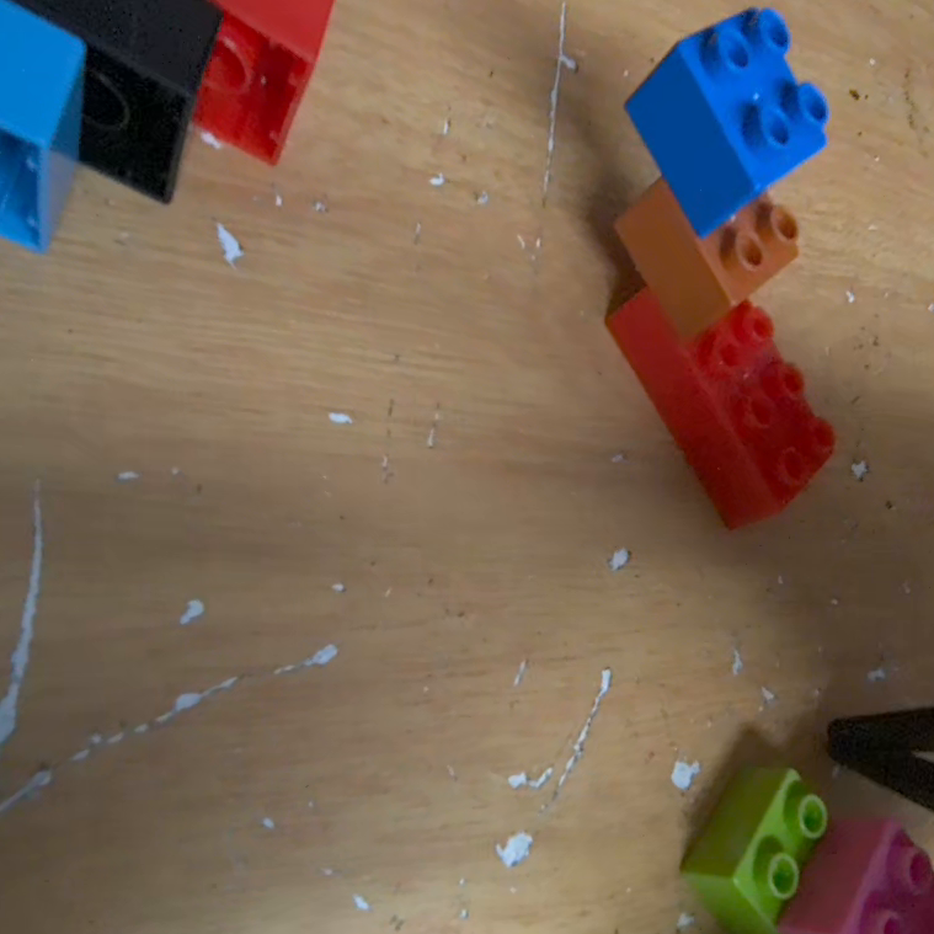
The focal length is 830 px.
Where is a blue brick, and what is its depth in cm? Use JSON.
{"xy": [729, 119], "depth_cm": 17.0}
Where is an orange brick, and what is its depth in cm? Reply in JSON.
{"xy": [704, 278], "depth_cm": 19.1}
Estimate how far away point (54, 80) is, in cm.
12.6
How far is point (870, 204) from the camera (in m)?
0.30
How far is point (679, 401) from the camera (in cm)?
21.7
